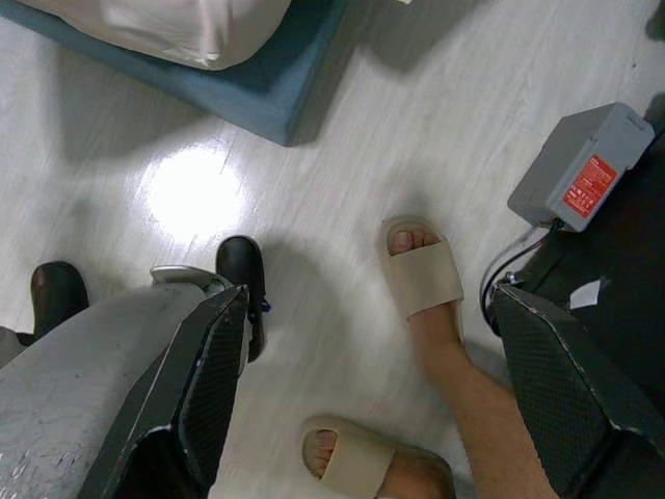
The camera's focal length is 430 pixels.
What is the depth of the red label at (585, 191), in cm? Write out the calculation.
Actual size ≈ 7.9 cm
Endpoints: (573, 209), (606, 164)
Size in pixels = √((606 - 573)² + (209 - 164)²) = 56 px
Depth = focal length · actual size / size in pixels = 430 · 7.9 / 56 = 60.7 cm
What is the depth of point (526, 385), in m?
0.10
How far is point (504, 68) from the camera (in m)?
0.71
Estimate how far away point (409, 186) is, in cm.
71.4
